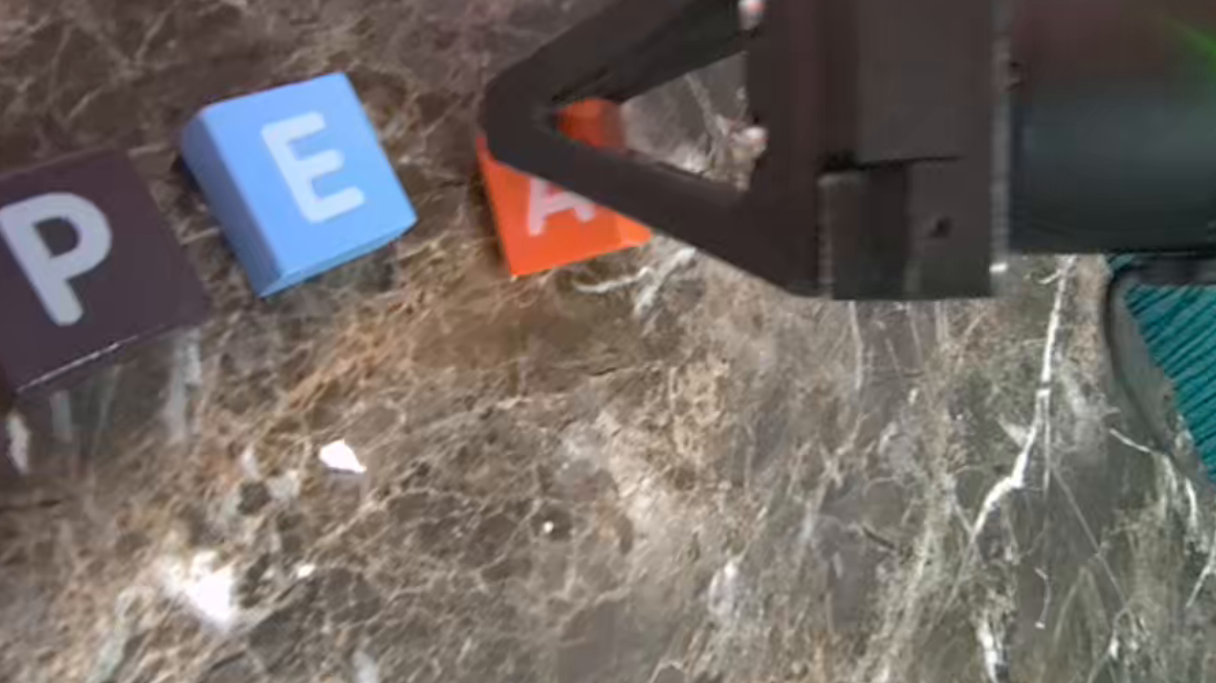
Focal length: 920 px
depth of the blue cube at <284, 155>
Close to 16.3 centimetres.
Tell me how wide the blue cube at <284, 155> is.
Probably around 3.1 centimetres.
